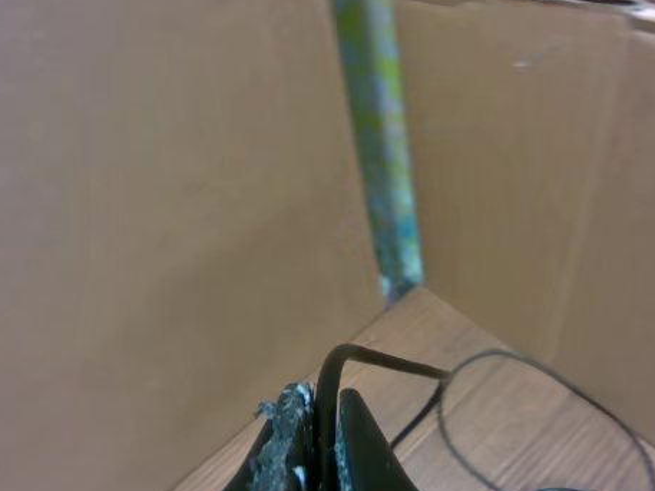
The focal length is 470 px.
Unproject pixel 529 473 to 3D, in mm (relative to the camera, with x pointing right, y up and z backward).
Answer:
(218, -246, -500)

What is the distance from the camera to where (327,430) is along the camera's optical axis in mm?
79

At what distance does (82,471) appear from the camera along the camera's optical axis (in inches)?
18.90

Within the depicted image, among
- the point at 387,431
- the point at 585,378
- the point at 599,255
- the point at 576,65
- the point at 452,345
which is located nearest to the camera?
the point at 576,65

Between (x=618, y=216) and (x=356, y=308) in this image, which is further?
(x=356, y=308)

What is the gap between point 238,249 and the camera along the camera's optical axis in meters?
0.476

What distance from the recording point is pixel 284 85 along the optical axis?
1.385ft

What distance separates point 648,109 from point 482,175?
17.7 cm

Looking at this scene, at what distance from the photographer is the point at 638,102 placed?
0.318 metres

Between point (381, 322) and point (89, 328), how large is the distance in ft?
1.295

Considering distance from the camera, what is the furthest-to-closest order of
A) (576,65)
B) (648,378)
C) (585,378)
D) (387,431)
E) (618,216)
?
(387,431) → (585,378) → (648,378) → (618,216) → (576,65)

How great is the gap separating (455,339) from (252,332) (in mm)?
275

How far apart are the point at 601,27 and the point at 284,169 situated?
28.6 cm

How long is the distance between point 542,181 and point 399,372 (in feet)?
1.044

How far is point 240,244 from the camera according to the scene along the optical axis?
1.554 feet

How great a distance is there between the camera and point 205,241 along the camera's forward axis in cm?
44.7

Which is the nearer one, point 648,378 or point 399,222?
point 648,378

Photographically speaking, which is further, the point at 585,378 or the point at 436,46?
the point at 585,378

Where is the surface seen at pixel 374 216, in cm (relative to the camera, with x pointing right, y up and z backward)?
(6.1, 3.7, -60.0)

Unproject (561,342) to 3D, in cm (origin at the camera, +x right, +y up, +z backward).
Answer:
(26.2, -10.9, -51.8)

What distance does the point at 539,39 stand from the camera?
353mm

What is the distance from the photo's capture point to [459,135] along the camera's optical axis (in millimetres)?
476

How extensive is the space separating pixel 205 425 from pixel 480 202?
0.415 meters
